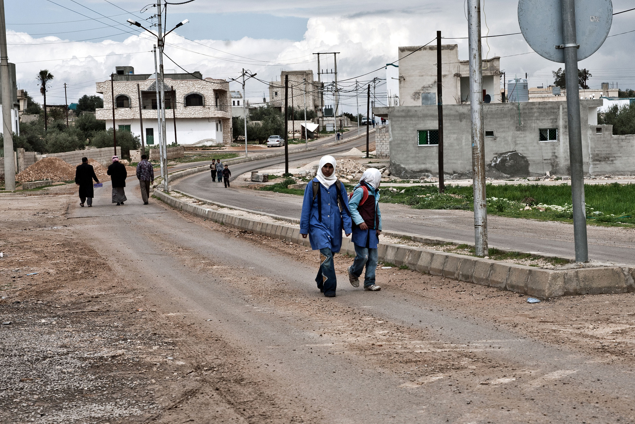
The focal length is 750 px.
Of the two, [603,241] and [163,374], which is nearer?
[163,374]

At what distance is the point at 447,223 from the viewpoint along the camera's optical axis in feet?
71.3

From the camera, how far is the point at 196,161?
77.7 metres

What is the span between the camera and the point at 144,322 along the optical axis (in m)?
8.09

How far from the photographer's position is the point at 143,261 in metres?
13.5

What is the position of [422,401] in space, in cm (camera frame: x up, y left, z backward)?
(-124, -69, -495)

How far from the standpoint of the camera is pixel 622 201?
27086mm

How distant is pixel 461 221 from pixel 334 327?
50.2 ft

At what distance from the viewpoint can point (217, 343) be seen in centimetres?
690

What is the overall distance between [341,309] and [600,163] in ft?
144

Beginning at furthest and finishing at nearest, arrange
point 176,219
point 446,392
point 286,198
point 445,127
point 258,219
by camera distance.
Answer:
point 445,127 > point 286,198 > point 176,219 > point 258,219 > point 446,392

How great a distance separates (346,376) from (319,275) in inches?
151

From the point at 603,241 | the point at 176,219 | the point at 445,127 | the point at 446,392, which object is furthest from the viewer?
the point at 445,127

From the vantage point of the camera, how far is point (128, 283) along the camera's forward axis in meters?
11.0

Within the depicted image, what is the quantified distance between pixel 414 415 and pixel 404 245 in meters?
7.80

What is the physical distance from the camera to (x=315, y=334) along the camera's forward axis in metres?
7.19

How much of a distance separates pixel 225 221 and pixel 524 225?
27.1 ft

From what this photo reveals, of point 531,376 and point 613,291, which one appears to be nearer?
point 531,376

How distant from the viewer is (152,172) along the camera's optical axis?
29312 mm

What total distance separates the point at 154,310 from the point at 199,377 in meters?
3.24

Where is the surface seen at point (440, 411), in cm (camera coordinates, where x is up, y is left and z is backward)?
(-125, -77, -471)

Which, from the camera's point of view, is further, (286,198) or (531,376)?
(286,198)

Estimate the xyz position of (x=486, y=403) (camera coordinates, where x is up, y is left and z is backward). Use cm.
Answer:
(-123, -108, -484)
